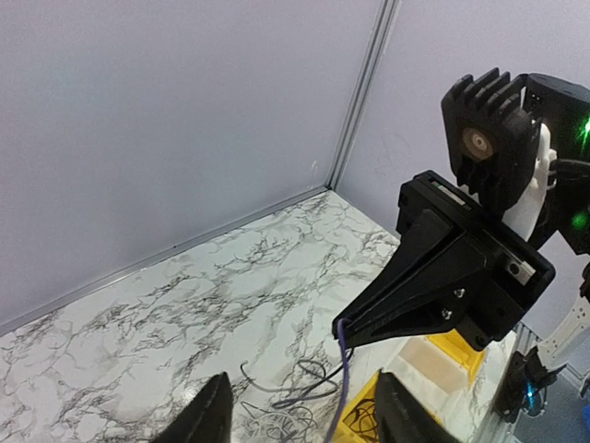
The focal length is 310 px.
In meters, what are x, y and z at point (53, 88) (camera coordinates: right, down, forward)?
(-0.343, -0.194, 0.308)

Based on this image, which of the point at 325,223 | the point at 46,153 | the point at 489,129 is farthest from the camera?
the point at 325,223

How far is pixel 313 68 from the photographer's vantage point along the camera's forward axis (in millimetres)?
651

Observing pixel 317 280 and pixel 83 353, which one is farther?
pixel 317 280

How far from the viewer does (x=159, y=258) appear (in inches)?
24.59

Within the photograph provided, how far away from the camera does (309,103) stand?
0.716 m

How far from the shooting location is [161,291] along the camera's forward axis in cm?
56.8

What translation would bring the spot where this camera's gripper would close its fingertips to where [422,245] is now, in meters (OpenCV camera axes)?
(0.059, -0.045, 0.051)

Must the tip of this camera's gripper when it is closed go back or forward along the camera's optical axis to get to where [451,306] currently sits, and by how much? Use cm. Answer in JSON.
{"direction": "forward", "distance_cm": 5.9}

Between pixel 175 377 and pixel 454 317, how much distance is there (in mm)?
459

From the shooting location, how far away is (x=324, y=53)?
2.101 ft

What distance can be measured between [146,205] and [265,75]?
13.70 inches

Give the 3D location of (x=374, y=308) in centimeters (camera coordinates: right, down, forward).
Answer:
(3.4, 3.8, 13.9)

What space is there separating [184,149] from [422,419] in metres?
0.579

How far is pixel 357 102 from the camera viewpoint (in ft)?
2.725

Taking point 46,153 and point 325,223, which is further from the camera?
point 325,223

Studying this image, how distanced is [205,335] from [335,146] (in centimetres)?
64.7

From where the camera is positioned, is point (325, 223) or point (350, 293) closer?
point (350, 293)

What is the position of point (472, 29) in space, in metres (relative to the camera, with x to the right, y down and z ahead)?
(0.401, -0.463, 0.549)

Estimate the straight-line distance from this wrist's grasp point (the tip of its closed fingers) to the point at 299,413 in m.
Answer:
0.434

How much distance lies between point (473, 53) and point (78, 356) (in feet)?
3.362

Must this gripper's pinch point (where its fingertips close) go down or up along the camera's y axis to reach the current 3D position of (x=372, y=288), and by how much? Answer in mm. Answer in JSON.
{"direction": "up", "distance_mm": 25}

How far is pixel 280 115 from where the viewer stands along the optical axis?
675mm

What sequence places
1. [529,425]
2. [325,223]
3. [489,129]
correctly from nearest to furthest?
[489,129], [529,425], [325,223]

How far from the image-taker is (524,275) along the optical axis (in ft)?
0.422

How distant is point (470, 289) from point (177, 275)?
22.93 inches

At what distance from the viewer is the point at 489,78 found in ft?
0.298
